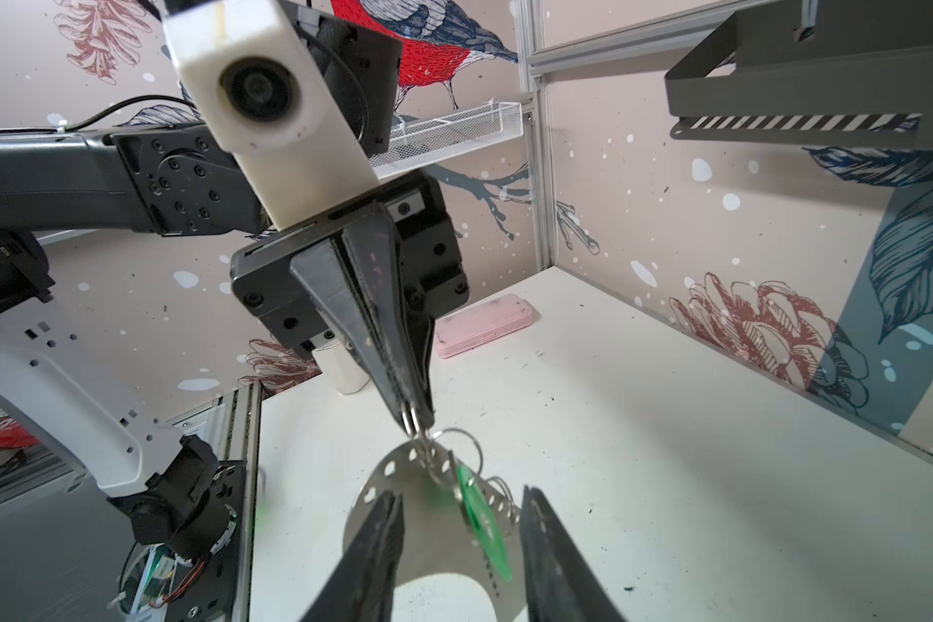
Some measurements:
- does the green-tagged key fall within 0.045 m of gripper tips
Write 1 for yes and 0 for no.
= 1
